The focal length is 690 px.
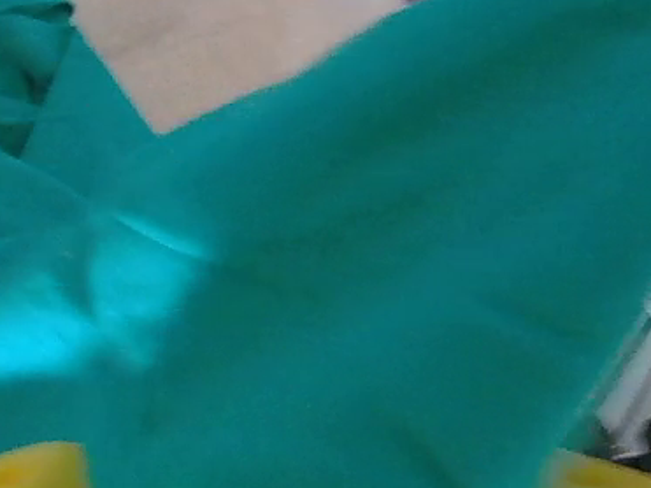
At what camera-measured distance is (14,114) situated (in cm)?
34.2

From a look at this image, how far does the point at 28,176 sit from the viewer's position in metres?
0.29

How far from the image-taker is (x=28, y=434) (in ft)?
0.75

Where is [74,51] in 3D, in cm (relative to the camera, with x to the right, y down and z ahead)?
(-13.8, -10.5, 36.5)

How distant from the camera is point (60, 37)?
1.208 feet

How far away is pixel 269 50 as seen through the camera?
0.54 meters

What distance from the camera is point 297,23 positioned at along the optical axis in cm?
58.4

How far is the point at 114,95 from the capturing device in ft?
1.23

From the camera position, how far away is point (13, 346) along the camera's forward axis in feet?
0.73

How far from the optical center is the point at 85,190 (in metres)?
0.34

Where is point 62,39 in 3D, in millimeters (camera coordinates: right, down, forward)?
(-146, -113, 368)
